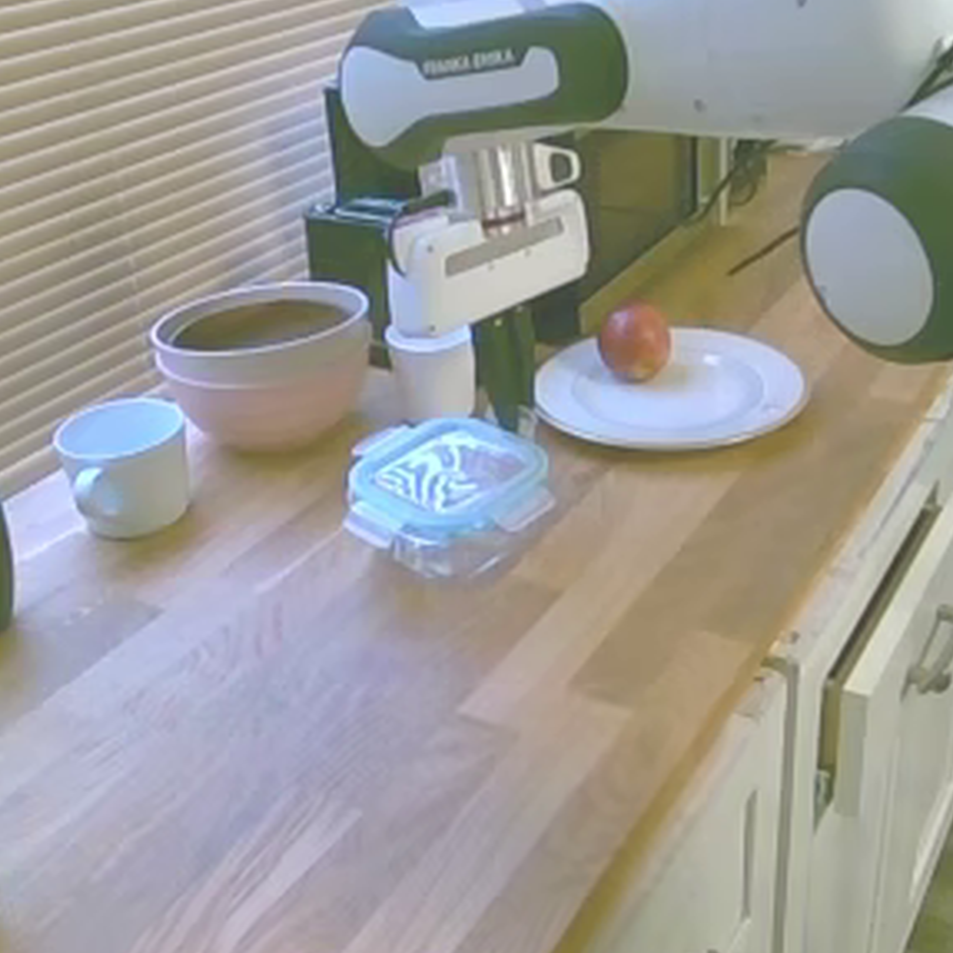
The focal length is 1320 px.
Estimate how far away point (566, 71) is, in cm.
68.2
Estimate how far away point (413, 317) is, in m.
0.92
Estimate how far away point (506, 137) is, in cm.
84.7
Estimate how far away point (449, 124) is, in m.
0.77
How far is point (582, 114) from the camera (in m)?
0.69
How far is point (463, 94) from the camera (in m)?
0.75
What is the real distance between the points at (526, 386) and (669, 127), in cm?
36.2
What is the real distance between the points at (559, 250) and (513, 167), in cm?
10.7
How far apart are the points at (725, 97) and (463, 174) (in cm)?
31.3
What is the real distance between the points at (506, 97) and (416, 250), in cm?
20.6
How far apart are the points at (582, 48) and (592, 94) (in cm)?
2.4
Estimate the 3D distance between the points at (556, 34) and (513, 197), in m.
0.27
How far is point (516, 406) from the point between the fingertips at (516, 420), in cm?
2.1
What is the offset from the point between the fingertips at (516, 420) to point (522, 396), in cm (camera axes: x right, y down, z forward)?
0.5, -1.8, -1.2
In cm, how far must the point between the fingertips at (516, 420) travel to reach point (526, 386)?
3.0
